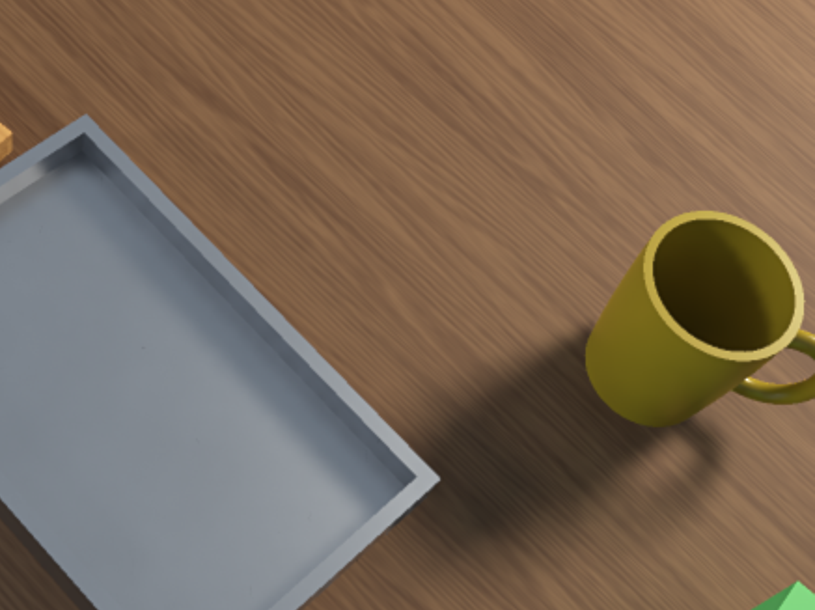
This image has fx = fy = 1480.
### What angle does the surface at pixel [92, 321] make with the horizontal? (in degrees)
0

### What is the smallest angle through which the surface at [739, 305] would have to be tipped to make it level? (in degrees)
86

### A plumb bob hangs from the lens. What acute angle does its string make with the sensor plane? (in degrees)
58

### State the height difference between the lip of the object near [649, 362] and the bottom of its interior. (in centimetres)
9

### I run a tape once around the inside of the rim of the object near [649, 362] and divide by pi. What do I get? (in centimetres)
7

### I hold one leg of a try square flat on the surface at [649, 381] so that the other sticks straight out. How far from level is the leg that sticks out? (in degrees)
4

